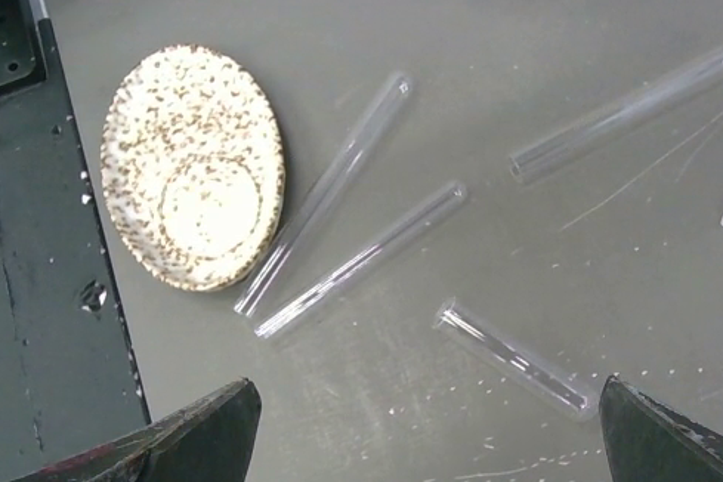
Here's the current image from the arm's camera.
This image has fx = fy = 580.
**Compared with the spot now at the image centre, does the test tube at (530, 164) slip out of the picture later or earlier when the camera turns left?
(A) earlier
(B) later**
(A) earlier

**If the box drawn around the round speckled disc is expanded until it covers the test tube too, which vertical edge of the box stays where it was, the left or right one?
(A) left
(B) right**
(A) left

